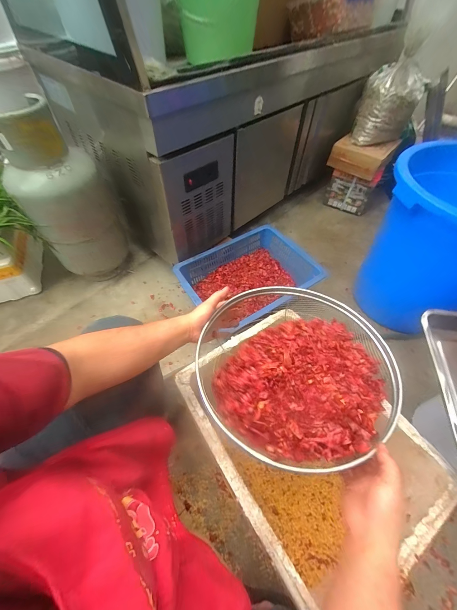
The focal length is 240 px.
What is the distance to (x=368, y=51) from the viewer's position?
3.493ft

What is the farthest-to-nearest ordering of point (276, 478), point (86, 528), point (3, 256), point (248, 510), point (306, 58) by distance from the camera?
point (3, 256)
point (306, 58)
point (276, 478)
point (248, 510)
point (86, 528)

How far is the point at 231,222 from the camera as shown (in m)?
1.160

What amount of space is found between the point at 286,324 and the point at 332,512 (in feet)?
1.551

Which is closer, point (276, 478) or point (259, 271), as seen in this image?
point (276, 478)

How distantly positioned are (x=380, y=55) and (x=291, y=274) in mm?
1143

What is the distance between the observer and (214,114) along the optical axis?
775 millimetres

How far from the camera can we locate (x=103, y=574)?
0.247 m

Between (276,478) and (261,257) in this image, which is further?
(261,257)

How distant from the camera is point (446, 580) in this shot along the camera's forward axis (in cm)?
63.8

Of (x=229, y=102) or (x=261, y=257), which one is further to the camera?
(x=261, y=257)

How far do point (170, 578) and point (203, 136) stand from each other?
1057 mm

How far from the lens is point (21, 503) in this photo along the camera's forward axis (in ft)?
0.762

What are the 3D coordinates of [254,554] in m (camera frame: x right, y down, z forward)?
(0.072, 0.691, 0.677)

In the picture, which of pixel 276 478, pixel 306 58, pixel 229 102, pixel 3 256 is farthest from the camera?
pixel 3 256

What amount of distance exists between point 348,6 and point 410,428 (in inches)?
57.30

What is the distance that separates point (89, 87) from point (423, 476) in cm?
149.4

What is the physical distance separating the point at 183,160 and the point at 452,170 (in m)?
0.894

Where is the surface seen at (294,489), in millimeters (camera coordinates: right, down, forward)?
(170, 472, 626)

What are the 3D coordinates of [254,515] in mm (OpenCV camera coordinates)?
(56, 445, 517)

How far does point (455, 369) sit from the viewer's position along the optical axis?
1.897ft

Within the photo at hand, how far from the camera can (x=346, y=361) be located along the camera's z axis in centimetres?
51.3

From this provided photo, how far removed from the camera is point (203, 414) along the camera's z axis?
24.96 inches
